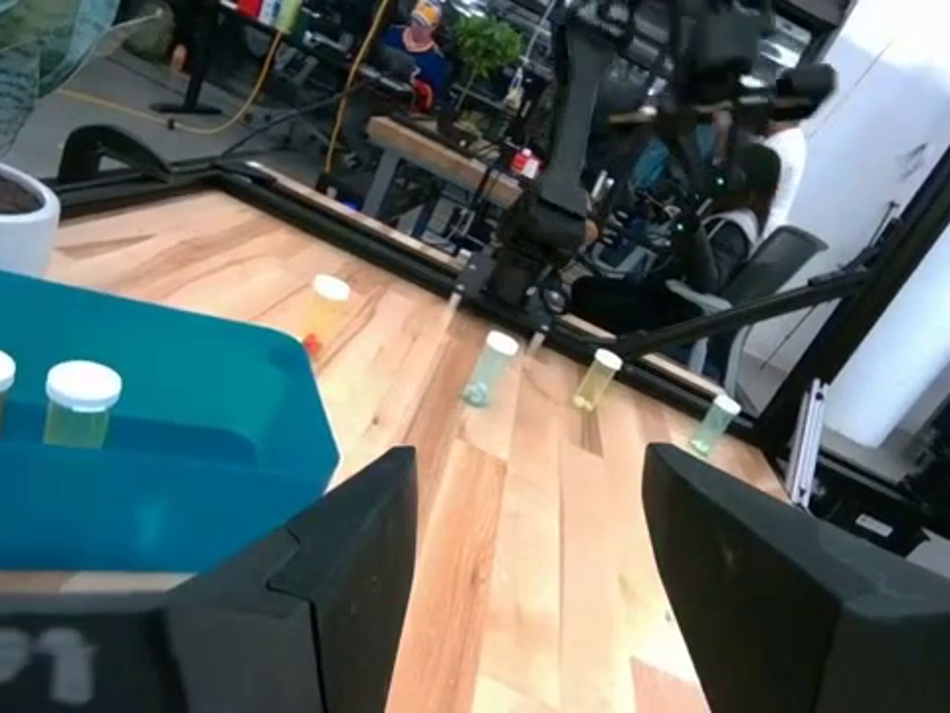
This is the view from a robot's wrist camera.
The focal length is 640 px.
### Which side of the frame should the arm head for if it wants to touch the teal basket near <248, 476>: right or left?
left

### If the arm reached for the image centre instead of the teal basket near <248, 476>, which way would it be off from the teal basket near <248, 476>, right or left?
right

